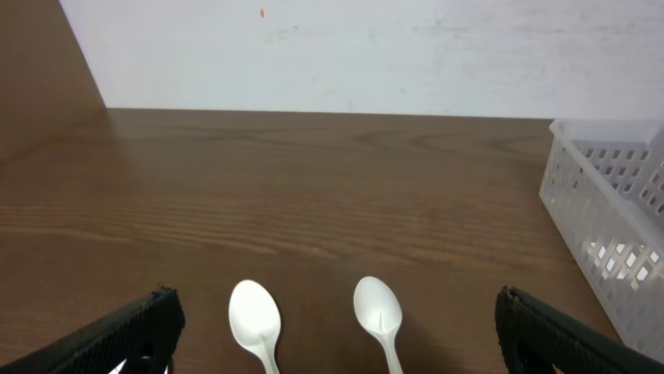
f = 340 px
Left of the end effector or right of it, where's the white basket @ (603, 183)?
right
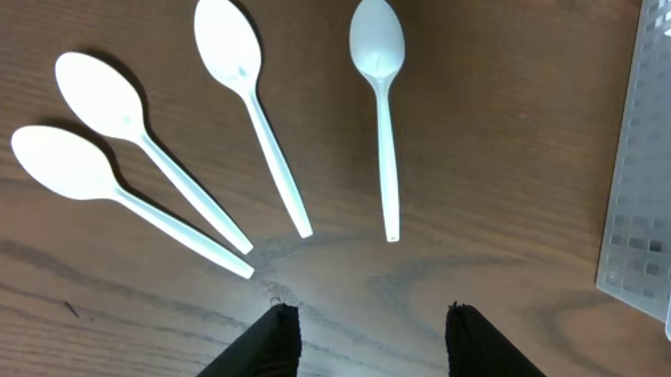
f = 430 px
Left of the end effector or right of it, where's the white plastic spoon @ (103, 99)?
left
